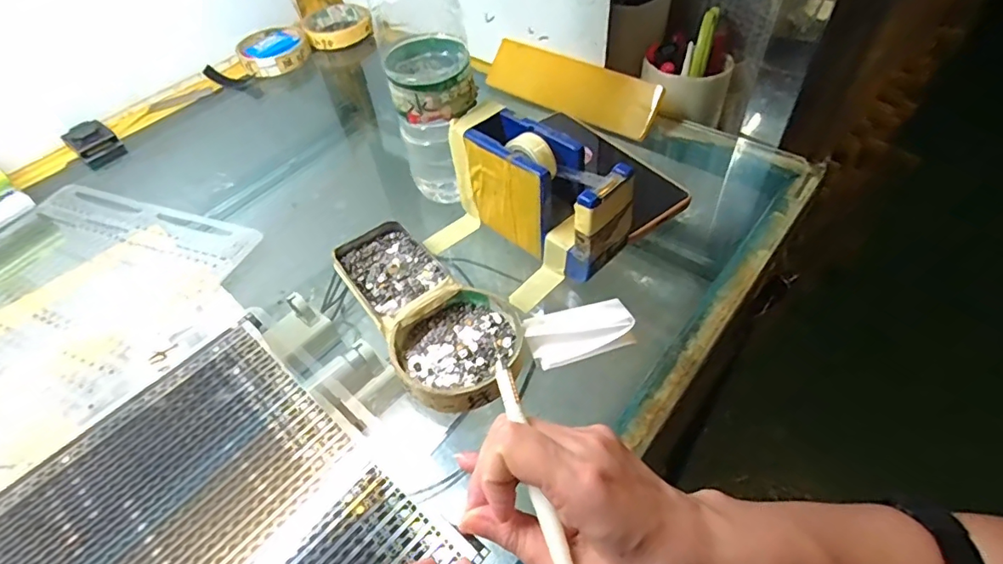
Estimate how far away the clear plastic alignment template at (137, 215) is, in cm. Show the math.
Opposite edges: (43, 200), (246, 256)
Physical span ≈ 18.5 cm
Span in the image = sqrt((246 - 43)^2 + (256 - 200)^2) = 211 px
Focal length ≈ 520 px
Depth = focal length * physical span / span in the image = 520 * 18.5 / 211 = 45.6 cm
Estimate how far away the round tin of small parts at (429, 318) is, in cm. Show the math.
Opposite edges: (385, 337), (523, 337)
Physical span ≈ 8.8 cm
Span in the image = 523 - 385 = 138 px
Depth = focal length * physical span / span in the image = 520 * 8.8 / 138 = 33.2 cm
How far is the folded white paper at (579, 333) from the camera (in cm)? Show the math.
Opposite edges: (529, 346), (632, 314)
Physical span ≈ 7.0 cm
Span in the image = sqrt((632 - 529)^2 + (346 - 314)^2) = 108 px
Depth = focal length * physical span / span in the image = 520 * 7.0 / 108 = 33.7 cm
